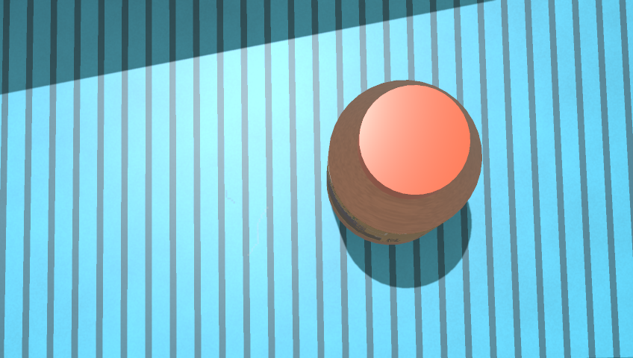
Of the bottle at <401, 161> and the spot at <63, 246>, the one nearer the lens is the bottle at <401, 161>.
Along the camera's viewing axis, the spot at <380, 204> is 30 cm out.
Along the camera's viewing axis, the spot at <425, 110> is 29 cm out.
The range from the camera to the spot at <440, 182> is 28 cm.
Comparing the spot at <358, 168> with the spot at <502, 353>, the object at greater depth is the spot at <502, 353>.
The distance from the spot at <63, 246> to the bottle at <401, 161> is 15 cm.
